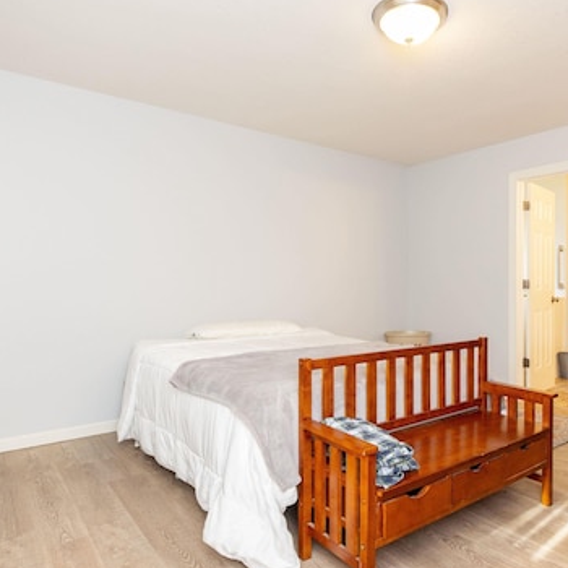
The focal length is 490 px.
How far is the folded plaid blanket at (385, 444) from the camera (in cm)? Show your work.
Opposite edges: (335, 417), (393, 486)
Real size: about 33.4 cm
Size in pixels = sqrt((393 - 335)^2 + (486 - 417)^2) = 90 px
Distance from the camera = focal length * real size / size in pixels = 490 * 33.4 / 90 = 181.8 cm
